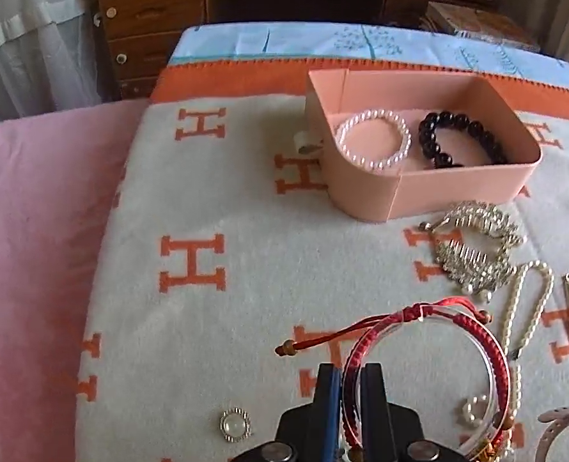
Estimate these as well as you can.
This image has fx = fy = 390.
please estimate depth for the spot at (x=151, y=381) approx. 216 millimeters
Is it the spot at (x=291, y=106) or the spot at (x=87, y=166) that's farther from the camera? the spot at (x=87, y=166)
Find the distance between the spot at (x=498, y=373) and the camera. approx. 121 millimeters
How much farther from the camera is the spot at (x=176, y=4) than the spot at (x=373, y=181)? approx. 724 millimeters
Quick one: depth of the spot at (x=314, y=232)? approx. 274 millimeters
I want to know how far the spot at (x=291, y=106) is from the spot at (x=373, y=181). approx. 152 millimeters
